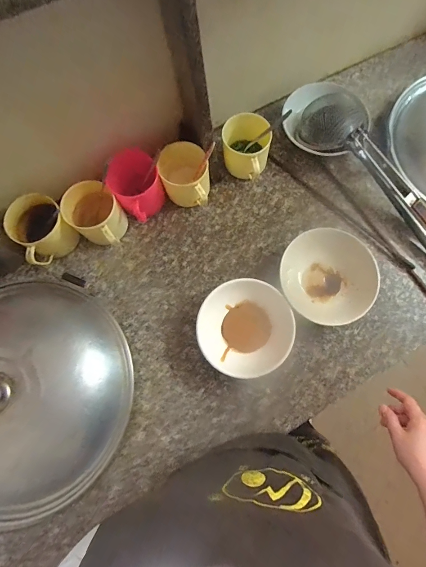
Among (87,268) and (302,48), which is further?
(302,48)

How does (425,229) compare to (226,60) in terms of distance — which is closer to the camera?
(425,229)

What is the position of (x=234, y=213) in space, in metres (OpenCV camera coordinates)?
(0.049, -0.155, 0.707)

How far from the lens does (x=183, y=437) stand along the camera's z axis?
24.05 inches

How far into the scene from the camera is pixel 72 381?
56.2 centimetres

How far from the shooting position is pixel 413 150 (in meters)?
0.704

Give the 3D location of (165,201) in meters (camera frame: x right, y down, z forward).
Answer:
(-0.100, -0.177, 0.699)

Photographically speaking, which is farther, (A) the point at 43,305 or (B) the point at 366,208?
(B) the point at 366,208

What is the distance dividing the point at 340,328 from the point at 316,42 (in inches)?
29.24

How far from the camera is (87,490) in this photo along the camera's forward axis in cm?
58.7

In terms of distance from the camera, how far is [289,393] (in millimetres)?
610

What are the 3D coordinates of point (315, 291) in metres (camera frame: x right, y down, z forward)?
(0.207, 0.014, 0.639)

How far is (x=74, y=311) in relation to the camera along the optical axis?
623 mm

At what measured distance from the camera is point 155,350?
0.648 m

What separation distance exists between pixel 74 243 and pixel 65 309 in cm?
15.2

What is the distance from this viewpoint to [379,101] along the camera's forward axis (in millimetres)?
752

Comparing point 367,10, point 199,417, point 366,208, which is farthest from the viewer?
point 367,10

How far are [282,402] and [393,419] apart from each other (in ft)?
0.636

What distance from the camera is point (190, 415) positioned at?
618 mm

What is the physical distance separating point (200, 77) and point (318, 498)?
53.7 centimetres

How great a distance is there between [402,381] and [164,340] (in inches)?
52.61

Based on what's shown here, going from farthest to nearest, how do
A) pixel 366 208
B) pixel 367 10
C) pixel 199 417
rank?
pixel 367 10 > pixel 366 208 > pixel 199 417

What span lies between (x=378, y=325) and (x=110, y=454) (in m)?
0.546
